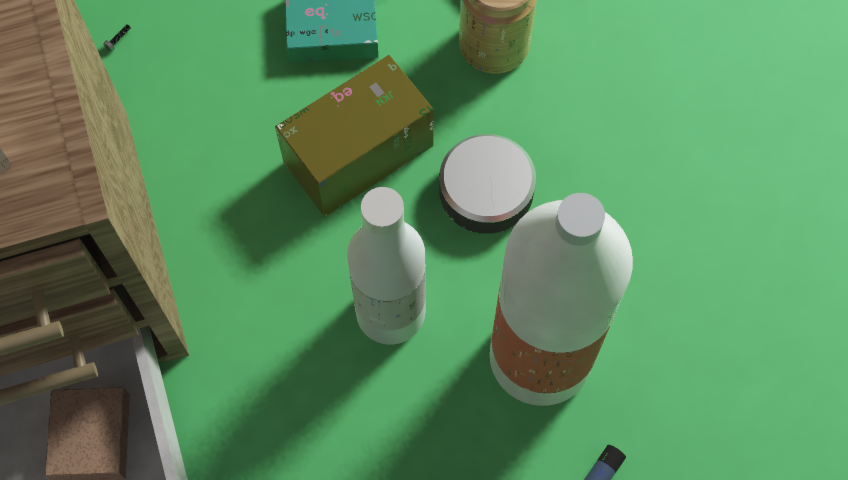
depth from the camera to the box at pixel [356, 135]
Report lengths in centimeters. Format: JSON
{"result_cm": 110.6}
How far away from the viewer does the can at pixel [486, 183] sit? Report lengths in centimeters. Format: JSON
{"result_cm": 113.2}
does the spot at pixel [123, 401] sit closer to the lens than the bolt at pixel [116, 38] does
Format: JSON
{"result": true}
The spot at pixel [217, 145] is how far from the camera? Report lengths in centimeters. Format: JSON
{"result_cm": 118.5}
